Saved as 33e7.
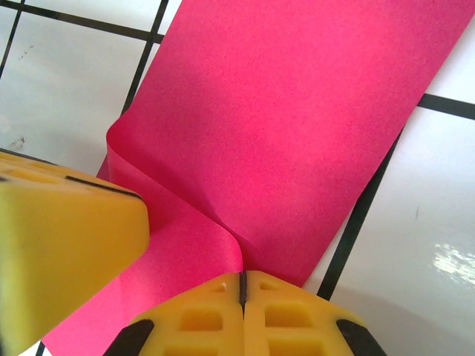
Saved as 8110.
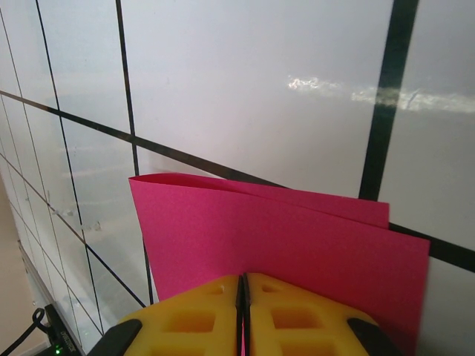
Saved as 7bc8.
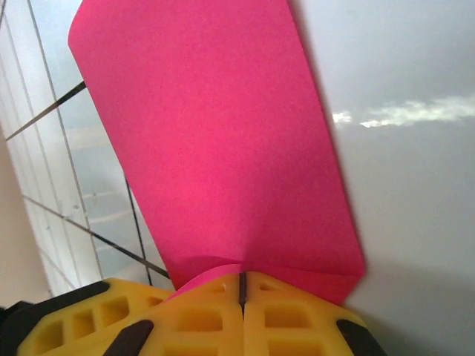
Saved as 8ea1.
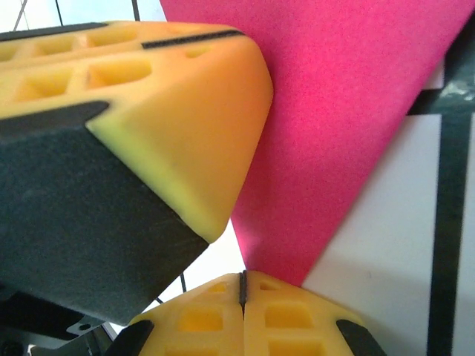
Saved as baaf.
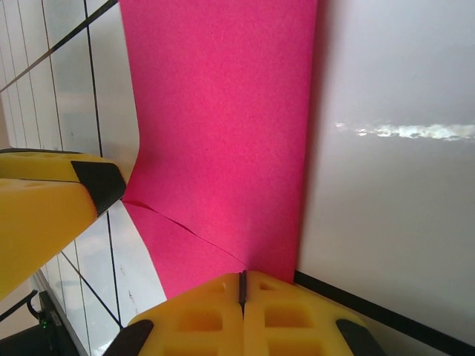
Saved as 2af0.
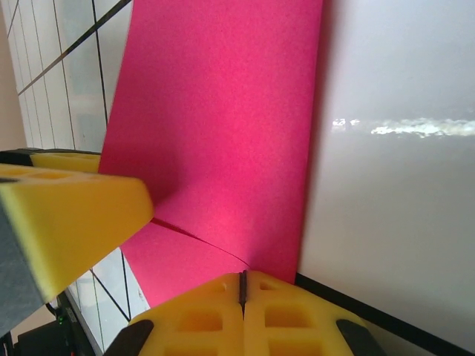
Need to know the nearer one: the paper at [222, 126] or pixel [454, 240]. pixel [454, 240]
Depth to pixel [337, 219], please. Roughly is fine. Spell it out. seven centimetres
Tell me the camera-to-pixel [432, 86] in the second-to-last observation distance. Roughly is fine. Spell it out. five centimetres
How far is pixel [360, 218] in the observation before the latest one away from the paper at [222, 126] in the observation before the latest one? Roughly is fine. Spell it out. five centimetres
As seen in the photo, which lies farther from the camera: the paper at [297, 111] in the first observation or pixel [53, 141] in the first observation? pixel [53, 141] in the first observation
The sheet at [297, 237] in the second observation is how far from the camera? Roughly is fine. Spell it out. seven centimetres
